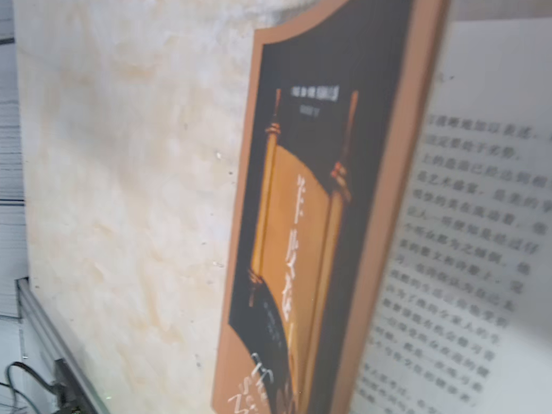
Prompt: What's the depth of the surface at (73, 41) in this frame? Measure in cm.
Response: 32.7 cm from the camera.

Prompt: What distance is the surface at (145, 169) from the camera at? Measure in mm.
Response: The surface at (145, 169) sits about 267 mm away.

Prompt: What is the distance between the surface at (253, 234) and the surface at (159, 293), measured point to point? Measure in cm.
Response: I'd say 13.5 cm.

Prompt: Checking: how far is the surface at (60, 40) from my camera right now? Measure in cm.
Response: It's roughly 34.5 cm from the lens.

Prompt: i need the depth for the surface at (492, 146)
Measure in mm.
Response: The depth is 123 mm.

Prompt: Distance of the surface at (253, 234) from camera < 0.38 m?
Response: Yes

